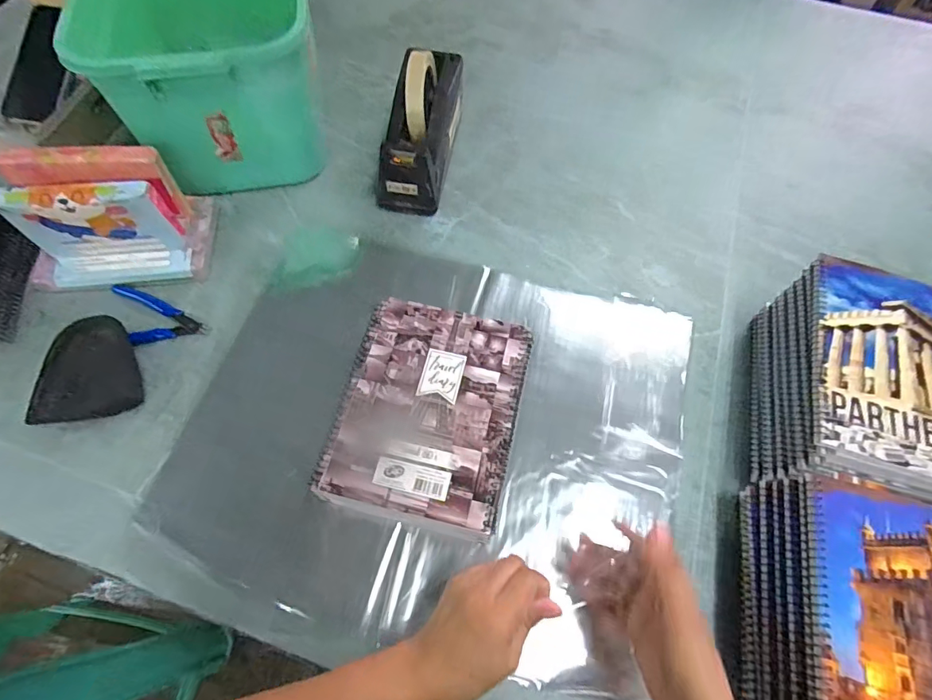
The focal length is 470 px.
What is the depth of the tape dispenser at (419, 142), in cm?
59.7
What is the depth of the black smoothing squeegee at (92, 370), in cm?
47.3
